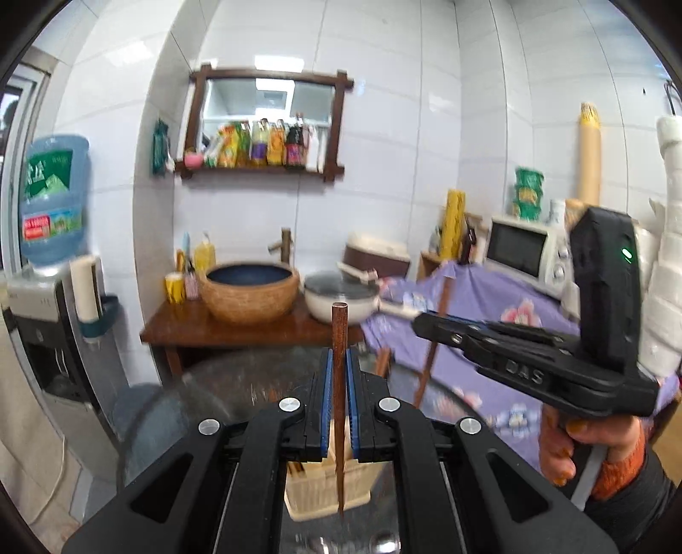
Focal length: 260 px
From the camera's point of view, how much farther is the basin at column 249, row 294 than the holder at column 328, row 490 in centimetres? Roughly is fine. about 53 cm
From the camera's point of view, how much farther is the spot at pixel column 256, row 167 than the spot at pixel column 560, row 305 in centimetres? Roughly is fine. about 30 cm
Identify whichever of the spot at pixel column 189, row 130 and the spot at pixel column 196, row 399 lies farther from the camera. the spot at pixel column 189, row 130
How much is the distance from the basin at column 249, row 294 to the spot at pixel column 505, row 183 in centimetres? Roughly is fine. about 121 cm
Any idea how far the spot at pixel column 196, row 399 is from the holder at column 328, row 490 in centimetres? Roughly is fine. about 39 cm
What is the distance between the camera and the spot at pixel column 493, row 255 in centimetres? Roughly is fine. about 102 cm
